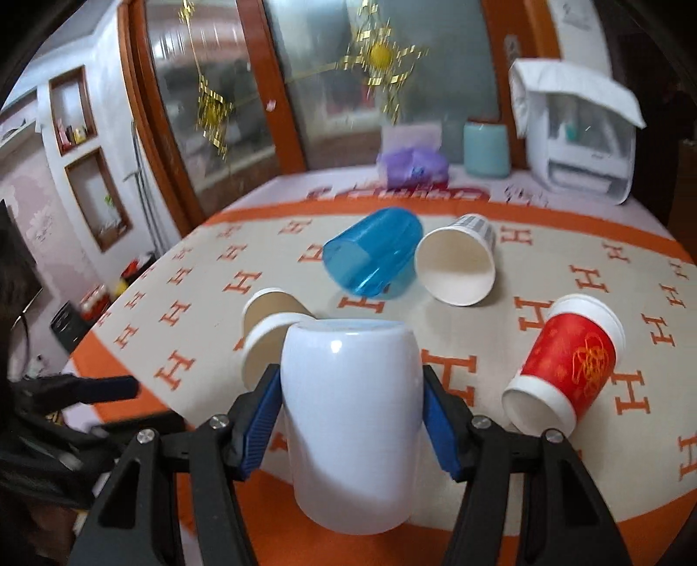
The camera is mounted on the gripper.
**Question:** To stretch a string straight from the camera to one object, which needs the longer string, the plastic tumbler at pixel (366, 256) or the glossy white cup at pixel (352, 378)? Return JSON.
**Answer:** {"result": "the plastic tumbler"}

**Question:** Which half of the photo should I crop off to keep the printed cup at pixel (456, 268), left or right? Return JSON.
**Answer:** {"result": "left"}

